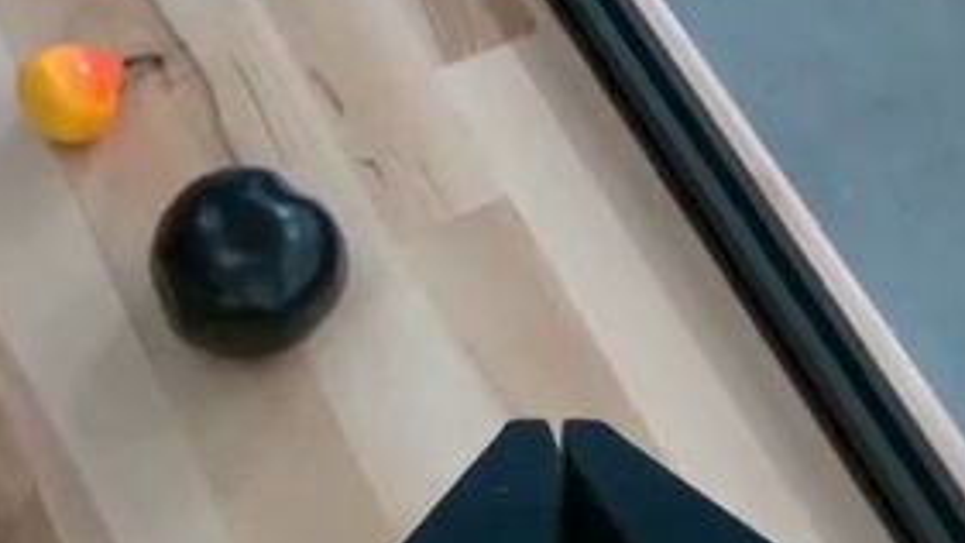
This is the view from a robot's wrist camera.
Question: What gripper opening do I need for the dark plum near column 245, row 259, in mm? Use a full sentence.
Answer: For the dark plum near column 245, row 259, the width is 57 mm.

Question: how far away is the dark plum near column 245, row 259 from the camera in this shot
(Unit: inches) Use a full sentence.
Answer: The distance between the lens and the dark plum near column 245, row 259 is 12.7 in.

